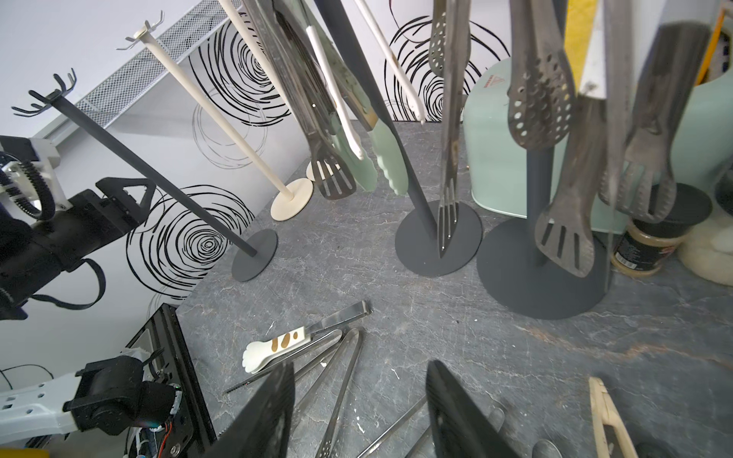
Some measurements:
range to the spice jar seen at (x=650, y=241) from gripper tips	30 cm.
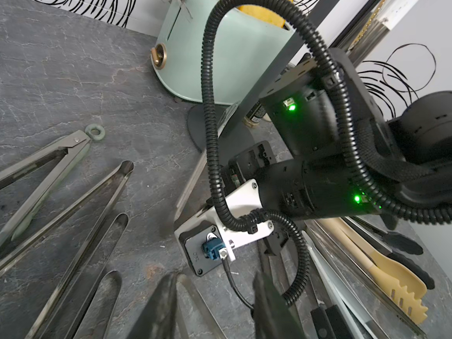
range to the mint-green toaster from gripper tips	37 cm.
